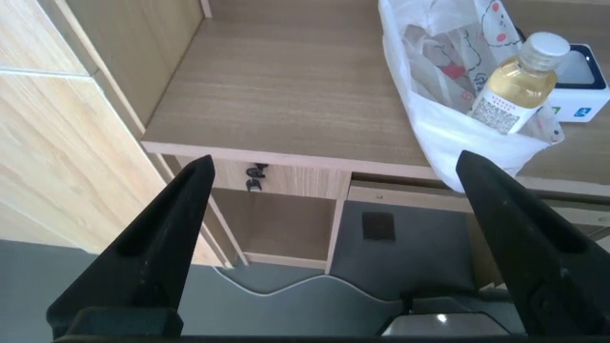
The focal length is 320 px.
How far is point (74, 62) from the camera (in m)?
0.35
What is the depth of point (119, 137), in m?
0.46
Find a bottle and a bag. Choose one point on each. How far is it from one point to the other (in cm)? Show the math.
Bottle: at (519, 85), depth ≈ 32.5 cm
Bag: at (452, 38), depth ≈ 54.4 cm
Offset across the image ≈ 15.0 cm
Depth offset = 54.4 - 32.5 = 21.9 cm
Total distance = √(offset across the image² + depth offset²) = √(15.0² + 21.9²) = 26.5 cm
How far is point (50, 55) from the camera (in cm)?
34.8
